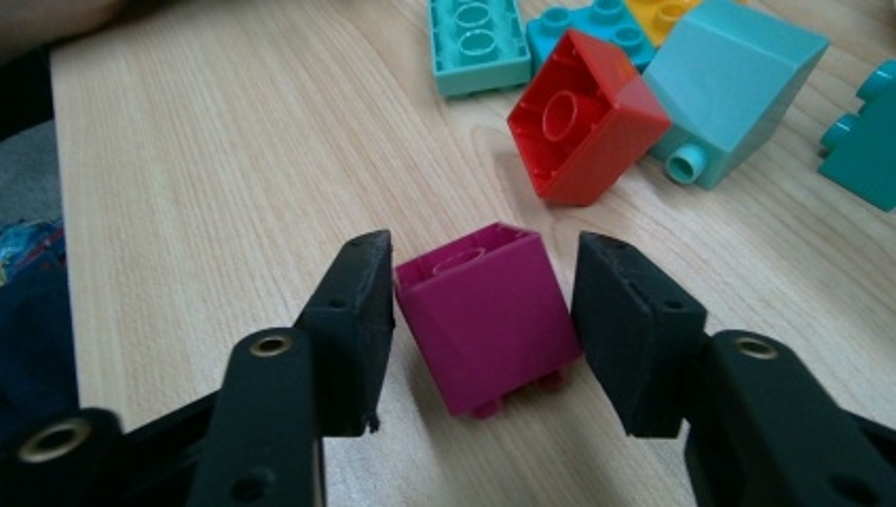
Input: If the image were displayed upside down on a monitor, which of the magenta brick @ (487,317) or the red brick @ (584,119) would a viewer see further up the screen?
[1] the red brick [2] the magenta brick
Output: 2
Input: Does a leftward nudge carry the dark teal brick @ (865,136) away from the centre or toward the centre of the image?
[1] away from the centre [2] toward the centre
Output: 2
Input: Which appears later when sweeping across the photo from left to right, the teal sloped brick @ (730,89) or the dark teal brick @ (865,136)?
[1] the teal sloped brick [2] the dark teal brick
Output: 2
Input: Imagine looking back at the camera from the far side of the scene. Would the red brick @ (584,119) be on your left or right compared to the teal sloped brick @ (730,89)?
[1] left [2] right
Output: 2
